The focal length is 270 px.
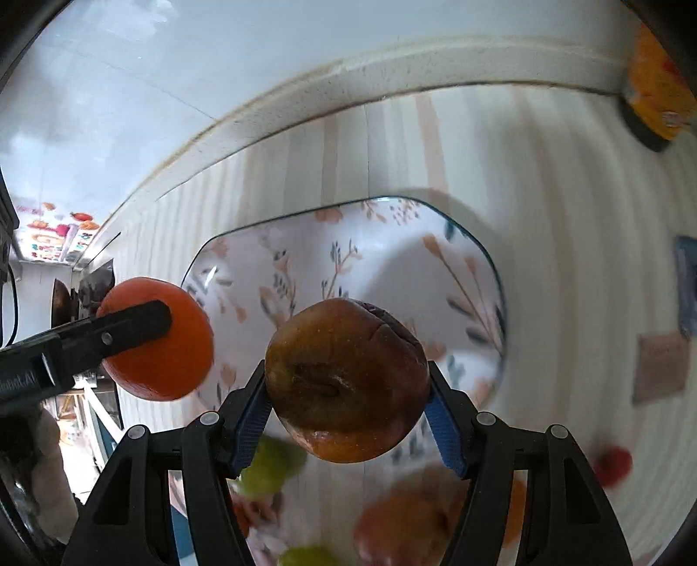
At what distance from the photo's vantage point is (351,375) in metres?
0.080

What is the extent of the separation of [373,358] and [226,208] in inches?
9.73

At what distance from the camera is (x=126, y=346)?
9.0cm

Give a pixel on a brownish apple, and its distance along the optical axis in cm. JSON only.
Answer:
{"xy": [346, 379], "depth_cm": 8.0}

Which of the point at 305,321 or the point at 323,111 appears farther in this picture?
the point at 323,111

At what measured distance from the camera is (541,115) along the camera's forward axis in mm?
128

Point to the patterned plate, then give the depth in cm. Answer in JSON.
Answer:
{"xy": [305, 235], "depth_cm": 18.5}

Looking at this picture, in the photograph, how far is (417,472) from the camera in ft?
0.505

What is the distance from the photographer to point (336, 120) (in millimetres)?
203

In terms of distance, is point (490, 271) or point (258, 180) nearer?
point (490, 271)

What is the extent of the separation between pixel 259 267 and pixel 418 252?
0.127m

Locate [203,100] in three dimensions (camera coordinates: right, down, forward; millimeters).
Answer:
(-136, -187, 179)

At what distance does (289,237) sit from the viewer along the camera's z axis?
0.623ft

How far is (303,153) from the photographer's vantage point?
0.705 ft

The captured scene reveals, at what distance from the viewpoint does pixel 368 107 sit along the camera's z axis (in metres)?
0.190

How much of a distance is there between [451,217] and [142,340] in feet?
0.620

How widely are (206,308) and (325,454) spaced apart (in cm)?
20.6

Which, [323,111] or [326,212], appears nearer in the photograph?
[326,212]

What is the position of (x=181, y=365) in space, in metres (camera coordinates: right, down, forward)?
(-0.086, 0.036, 0.117)
